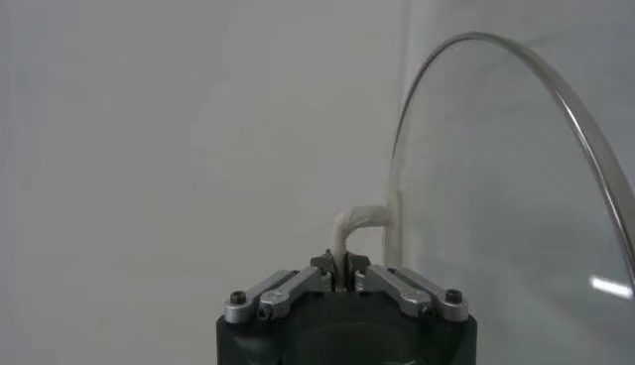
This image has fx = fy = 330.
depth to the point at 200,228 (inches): 16.8
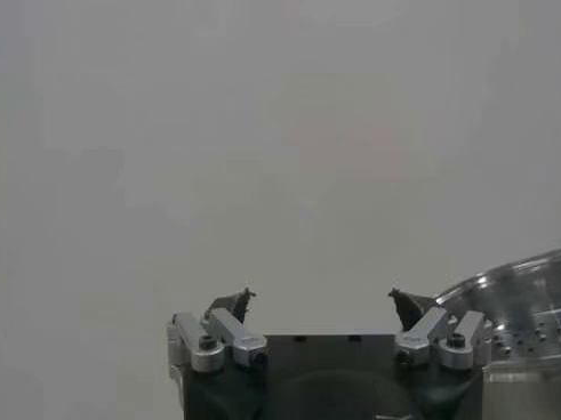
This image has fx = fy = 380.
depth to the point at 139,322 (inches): 22.5
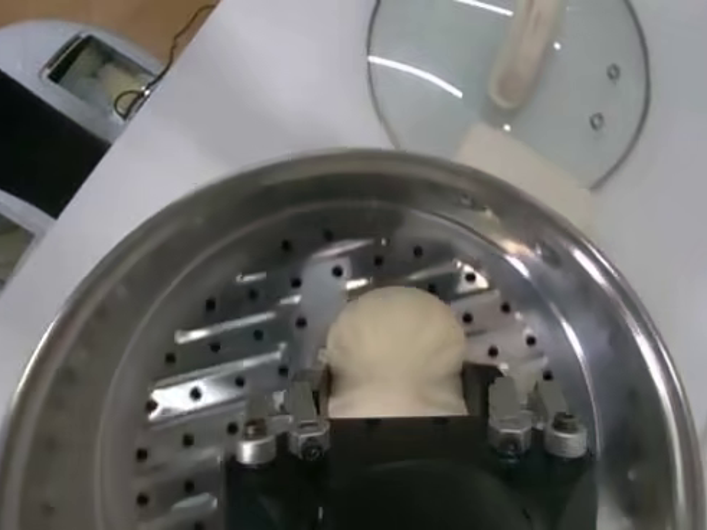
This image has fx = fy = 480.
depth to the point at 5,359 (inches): 16.0
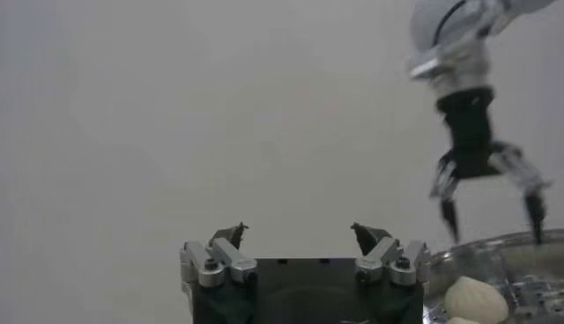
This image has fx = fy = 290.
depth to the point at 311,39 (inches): 21.2
